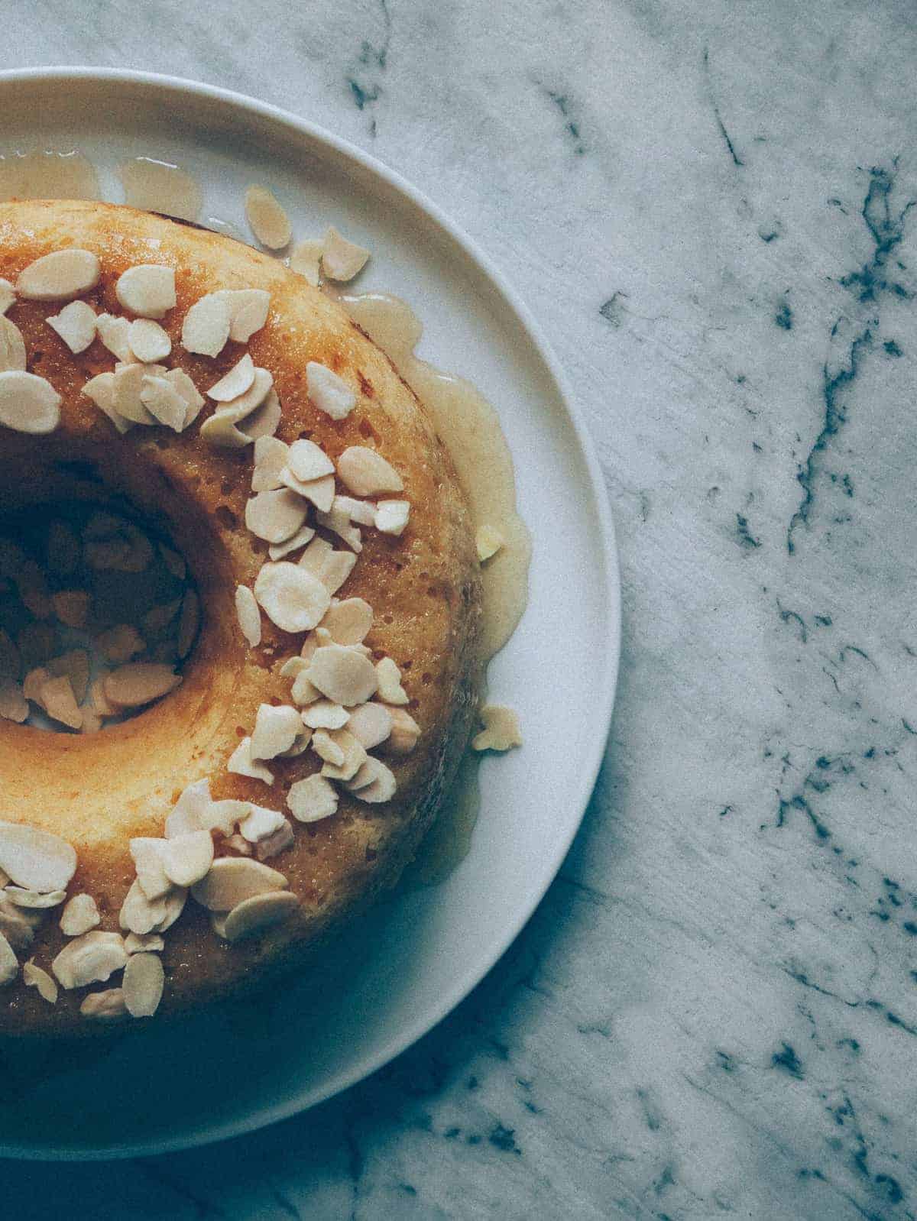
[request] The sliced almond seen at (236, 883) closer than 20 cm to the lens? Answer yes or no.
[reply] No
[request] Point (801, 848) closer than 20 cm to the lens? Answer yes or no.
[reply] No
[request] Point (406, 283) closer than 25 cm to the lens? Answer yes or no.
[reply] No
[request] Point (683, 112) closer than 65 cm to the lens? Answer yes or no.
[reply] Yes
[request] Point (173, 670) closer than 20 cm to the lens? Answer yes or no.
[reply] No
